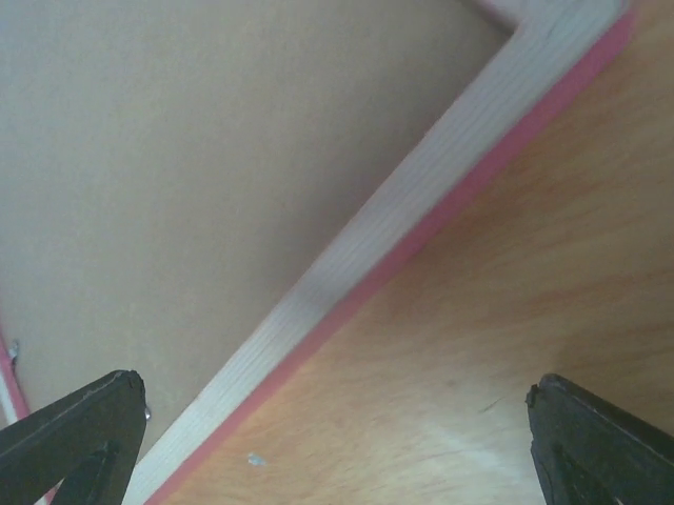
Q: How far back from the lens is the spot at pixel (543, 247)?
A: 103 mm.
Q: Tell me the distance between the camera and the spot at pixel (81, 409).
A: 72 mm.
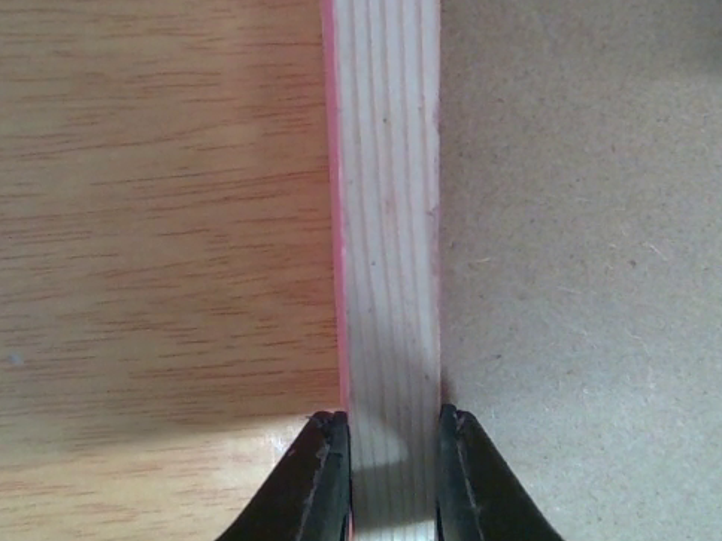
Q: How far back from the lens is the spot at pixel (358, 96)?
A: 76 mm.
Q: Tell me the distance between the camera and the spot at pixel (658, 416).
A: 114 mm.
